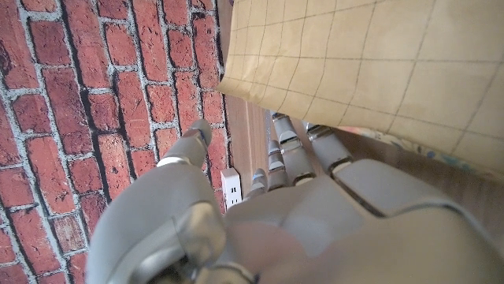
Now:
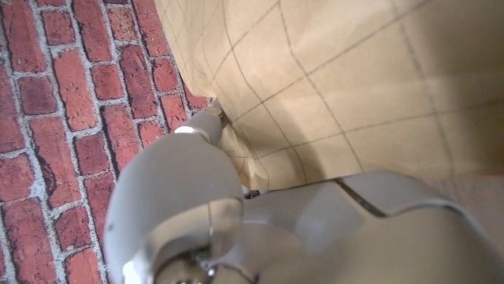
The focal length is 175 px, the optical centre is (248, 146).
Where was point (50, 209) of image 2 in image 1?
[7, 89]
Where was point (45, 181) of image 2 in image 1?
[0, 59]
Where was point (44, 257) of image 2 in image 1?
[4, 132]
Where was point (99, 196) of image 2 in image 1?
[59, 90]
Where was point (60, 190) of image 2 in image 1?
[15, 72]
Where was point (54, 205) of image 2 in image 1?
[11, 86]
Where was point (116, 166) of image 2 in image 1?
[78, 65]
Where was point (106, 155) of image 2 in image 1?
[66, 49]
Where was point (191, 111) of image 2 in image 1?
[166, 27]
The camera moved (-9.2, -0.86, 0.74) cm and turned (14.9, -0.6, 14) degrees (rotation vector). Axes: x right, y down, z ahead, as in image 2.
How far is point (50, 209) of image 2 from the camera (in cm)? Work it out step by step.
Match in image 1: (7, 89)
Lens distortion: small, but non-square pixels can throw off triangulation
Estimated depth ≈ 37.7 cm
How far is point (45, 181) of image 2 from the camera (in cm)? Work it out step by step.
Match in image 1: (0, 59)
Lens distortion: small, but non-square pixels can throw off triangulation
Estimated depth ≈ 38.0 cm
